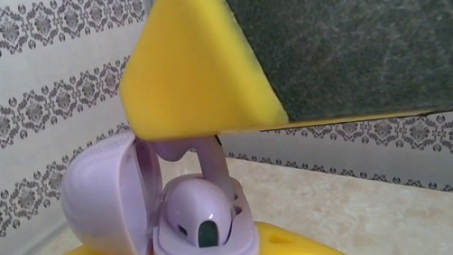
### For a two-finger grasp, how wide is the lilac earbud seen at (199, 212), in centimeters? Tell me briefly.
Roughly 1.4 cm.

